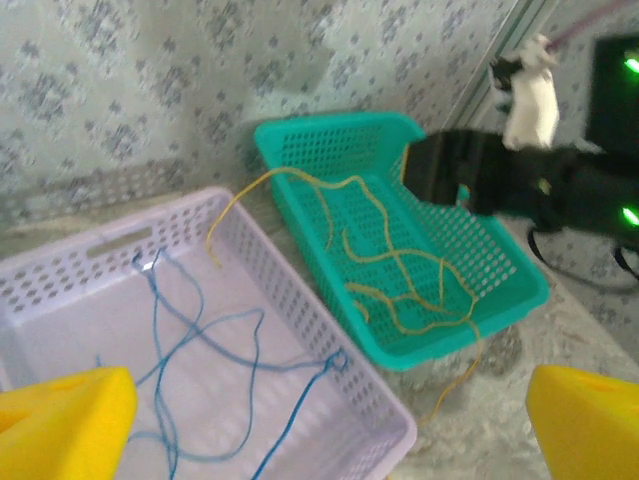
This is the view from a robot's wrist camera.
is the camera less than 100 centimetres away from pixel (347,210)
yes
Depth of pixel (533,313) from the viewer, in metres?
Approximately 0.576 metres.
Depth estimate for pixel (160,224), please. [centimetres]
Its depth is about 42.9 centimetres.
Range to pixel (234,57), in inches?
I'd estimate 17.0 inches.
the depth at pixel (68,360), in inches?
Around 15.0 inches.
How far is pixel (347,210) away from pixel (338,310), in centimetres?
Looks like 23.1 centimetres.
